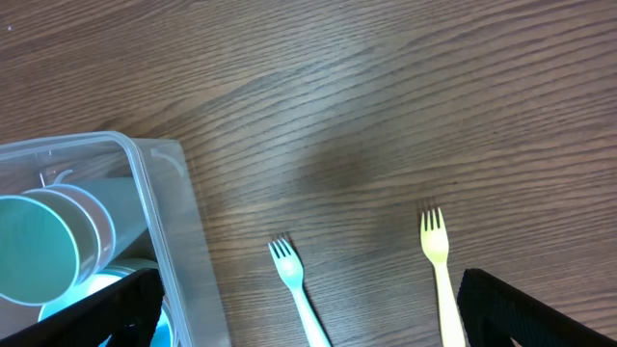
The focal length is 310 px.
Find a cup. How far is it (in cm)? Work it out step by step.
Location: (40, 254)
Endpoints: (40, 202), (40, 304)
Span in pixels = 304 - 202 = 102 px
Physical span ≈ 6.9 cm
Depth = focal length × physical span / span in pixels = 310 × 6.9 / 102 = 21.0 cm
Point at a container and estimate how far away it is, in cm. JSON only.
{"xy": [164, 186], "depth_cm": 25.6}
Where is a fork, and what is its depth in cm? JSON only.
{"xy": [285, 258], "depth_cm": 31.5}
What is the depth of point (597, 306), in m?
0.305
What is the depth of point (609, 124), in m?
0.278
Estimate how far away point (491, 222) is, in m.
0.300
